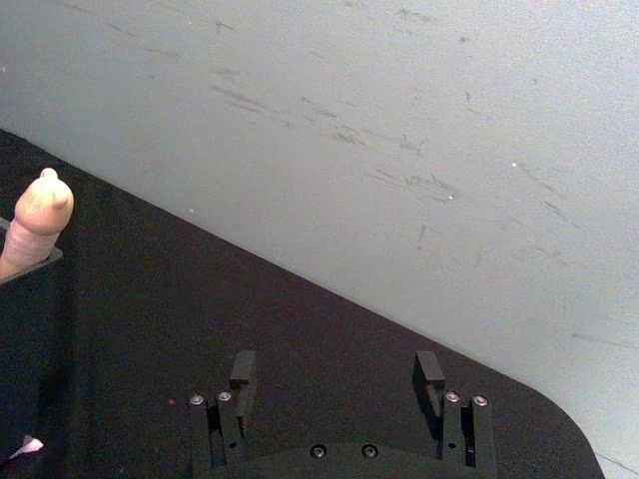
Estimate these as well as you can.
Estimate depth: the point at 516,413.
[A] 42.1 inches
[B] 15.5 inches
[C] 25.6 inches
[B]
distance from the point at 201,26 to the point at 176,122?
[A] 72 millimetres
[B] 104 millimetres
[B]
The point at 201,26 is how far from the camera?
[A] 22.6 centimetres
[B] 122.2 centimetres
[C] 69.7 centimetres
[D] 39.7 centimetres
[D]
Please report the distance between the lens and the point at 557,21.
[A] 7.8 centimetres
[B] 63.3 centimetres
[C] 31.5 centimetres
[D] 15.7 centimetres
[C]
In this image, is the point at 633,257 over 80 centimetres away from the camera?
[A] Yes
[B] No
[B]
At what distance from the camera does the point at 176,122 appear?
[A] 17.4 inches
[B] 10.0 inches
[A]
